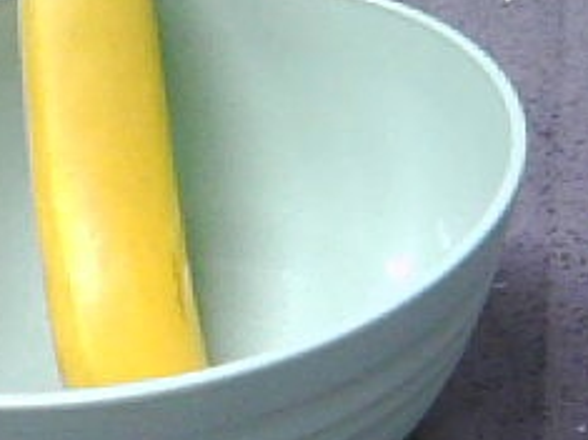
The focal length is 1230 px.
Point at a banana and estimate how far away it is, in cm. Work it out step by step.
Location: (111, 233)
Edges: (27, 133), (169, 112)
Apparent size = sqrt((169 - 27)**2 + (133 - 112)**2) = 144 px
Physical size ~ 3.9 cm
Depth = focal length * physical size / apparent size = 1230 * 3.9 / 144 = 33.3 cm
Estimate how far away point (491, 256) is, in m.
0.268
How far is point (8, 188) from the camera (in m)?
0.380
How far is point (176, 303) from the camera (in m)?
0.330
